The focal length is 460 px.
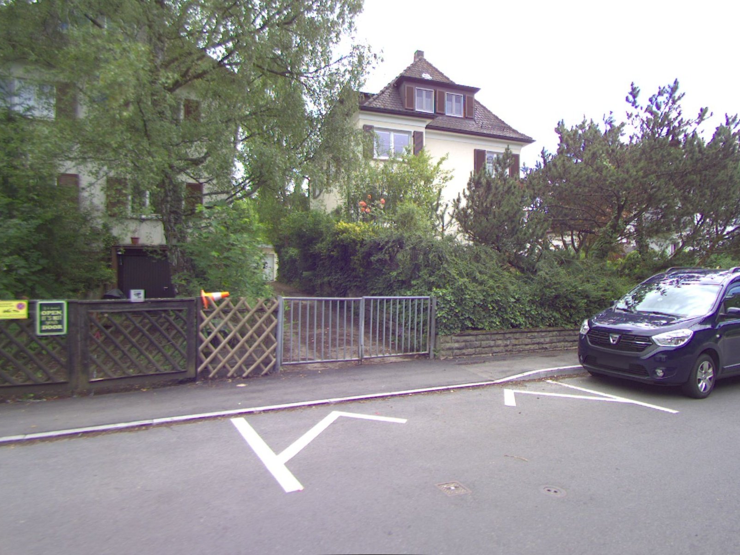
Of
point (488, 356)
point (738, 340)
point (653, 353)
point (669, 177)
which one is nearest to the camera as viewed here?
point (653, 353)

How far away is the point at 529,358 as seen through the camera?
8076 mm

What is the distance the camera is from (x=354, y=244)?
11780mm

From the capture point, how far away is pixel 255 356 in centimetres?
664

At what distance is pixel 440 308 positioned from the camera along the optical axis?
26.9ft

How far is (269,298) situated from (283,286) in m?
12.5

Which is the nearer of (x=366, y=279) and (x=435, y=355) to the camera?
(x=435, y=355)

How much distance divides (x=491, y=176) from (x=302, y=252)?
9.74 metres

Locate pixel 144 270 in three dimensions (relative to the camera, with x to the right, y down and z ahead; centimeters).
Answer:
(-789, -24, 1603)

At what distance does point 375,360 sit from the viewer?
7730 mm

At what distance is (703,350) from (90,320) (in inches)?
324

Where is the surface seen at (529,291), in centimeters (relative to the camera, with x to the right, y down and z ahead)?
(327, 28, 930)

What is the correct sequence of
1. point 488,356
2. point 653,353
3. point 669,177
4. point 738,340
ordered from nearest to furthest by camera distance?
point 653,353, point 738,340, point 488,356, point 669,177

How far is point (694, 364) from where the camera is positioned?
6.15 m

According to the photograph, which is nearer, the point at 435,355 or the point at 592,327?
the point at 592,327

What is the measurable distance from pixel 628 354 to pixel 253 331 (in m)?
5.44

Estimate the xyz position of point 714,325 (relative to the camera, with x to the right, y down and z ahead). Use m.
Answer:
(4.83, 0.65, 6.32)

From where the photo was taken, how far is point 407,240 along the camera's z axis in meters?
9.54

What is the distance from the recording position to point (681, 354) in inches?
238

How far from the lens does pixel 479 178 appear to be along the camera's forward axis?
10.0 meters

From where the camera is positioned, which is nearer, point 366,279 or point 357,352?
point 357,352

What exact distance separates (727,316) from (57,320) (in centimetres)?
907

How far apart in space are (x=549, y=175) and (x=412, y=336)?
5.67m
